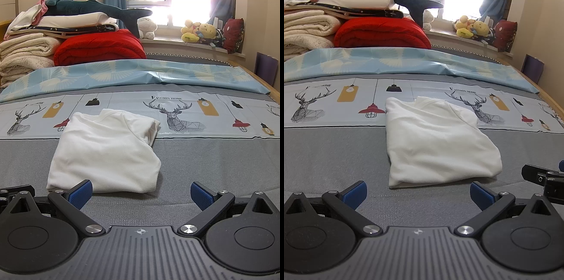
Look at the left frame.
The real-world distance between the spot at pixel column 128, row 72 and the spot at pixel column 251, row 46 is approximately 124.0 cm.
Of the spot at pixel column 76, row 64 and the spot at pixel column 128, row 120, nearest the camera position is the spot at pixel column 128, row 120.
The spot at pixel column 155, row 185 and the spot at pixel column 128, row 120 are 19.1 cm apart.
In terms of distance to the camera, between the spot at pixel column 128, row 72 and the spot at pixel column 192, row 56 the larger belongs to the spot at pixel column 192, row 56.
